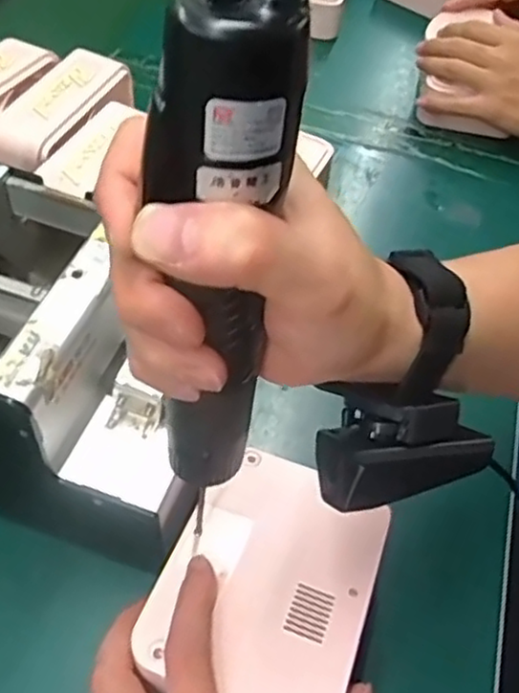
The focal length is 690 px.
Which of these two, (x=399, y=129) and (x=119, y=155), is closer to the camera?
(x=119, y=155)

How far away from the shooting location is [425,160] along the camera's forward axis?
2.067ft

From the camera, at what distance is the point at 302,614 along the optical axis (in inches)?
13.19

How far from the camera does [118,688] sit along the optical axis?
12.13 inches

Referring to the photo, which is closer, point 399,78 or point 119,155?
point 119,155

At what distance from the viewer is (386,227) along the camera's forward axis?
585 mm

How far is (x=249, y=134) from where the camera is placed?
0.577 feet

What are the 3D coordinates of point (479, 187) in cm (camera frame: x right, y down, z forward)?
(20.0, -14.5, 61.1)

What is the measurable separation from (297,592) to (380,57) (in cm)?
61.1

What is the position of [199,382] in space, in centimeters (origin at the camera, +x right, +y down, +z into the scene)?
(-2.0, 1.2, 23.3)

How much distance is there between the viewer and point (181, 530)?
354mm

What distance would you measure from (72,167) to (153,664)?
29.2 centimetres

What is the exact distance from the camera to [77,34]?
99.4cm

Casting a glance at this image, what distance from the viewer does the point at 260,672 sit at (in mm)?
315

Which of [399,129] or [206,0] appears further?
[399,129]

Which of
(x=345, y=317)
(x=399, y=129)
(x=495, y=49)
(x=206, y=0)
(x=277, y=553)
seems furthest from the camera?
(x=399, y=129)

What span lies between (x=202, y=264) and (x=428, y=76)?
0.54 meters

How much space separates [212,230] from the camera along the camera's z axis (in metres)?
0.18

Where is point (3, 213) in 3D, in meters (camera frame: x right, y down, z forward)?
(-0.141, -0.074, 0.384)

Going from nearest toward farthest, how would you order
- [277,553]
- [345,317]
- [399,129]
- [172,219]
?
[172,219] → [345,317] → [277,553] → [399,129]

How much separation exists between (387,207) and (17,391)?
0.39 meters

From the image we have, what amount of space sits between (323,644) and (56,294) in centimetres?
20.0

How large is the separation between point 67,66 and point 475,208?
35.6cm
